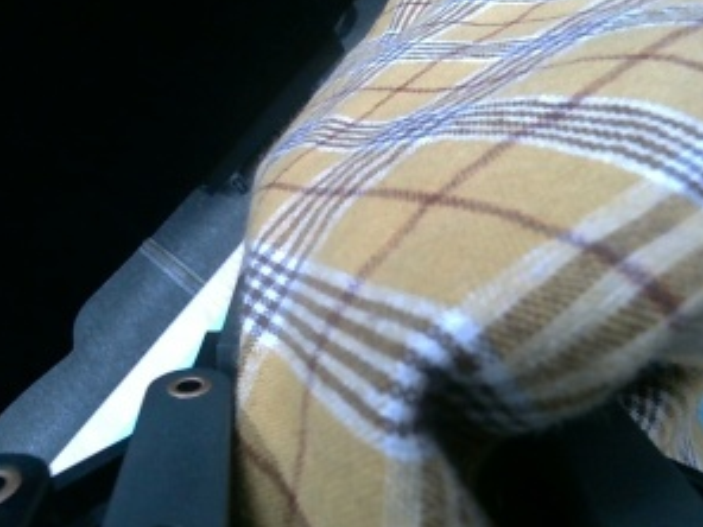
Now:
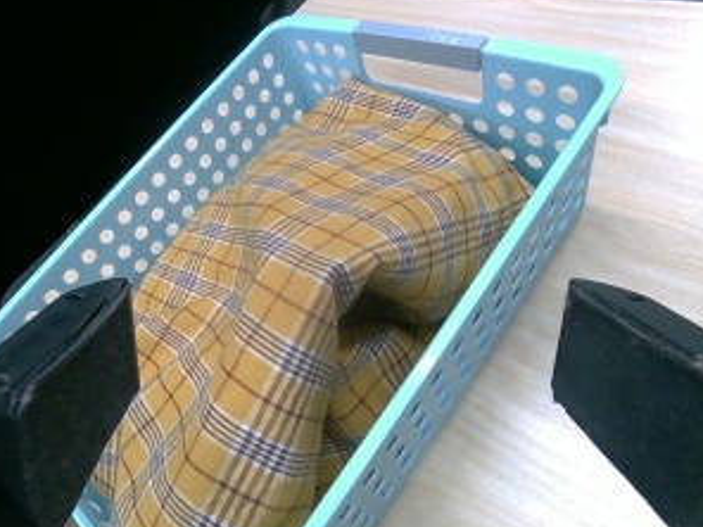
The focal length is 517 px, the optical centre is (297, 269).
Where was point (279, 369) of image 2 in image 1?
out of view
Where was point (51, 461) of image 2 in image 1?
on the gripper
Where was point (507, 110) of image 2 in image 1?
out of view
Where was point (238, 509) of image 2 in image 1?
out of view
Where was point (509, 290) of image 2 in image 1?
out of view
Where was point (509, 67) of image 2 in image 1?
out of view
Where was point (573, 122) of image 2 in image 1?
out of view
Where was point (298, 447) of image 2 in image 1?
out of view
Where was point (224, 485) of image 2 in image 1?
out of view
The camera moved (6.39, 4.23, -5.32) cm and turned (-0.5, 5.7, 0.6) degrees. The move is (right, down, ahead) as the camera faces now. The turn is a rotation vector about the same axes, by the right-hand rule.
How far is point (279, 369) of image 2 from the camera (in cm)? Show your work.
In image 1: out of view, so can't triangulate
Depth ≈ 16.7 cm
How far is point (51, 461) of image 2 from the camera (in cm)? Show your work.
In image 1: it moves with the camera, so can't triangulate
Depth ≈ 6.8 cm
